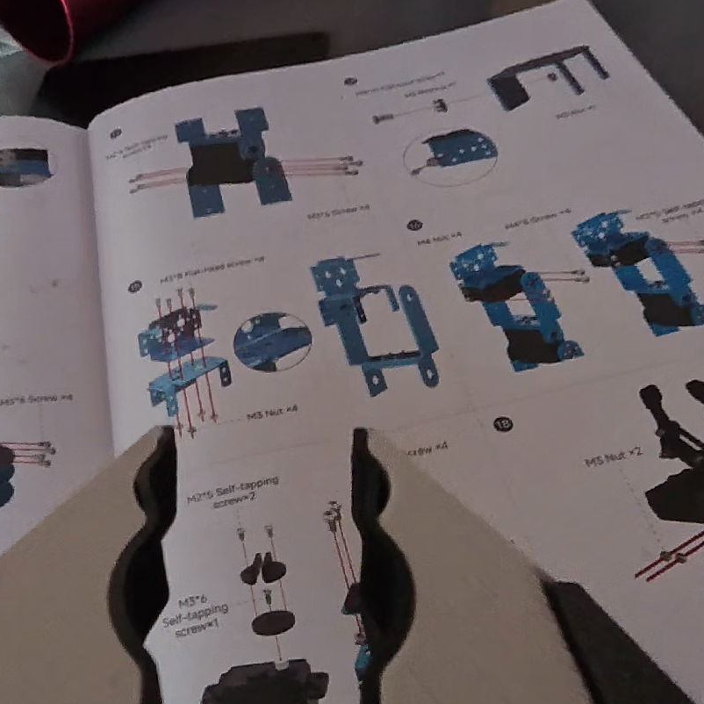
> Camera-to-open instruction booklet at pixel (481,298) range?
232 mm
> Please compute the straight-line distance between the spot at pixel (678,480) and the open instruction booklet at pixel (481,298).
79 mm
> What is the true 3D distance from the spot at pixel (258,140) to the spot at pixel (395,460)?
200 mm
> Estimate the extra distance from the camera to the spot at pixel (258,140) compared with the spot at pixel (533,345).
73 mm
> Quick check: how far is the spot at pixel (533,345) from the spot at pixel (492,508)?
56 mm
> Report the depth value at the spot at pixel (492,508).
183 mm
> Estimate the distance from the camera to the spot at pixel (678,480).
185 mm
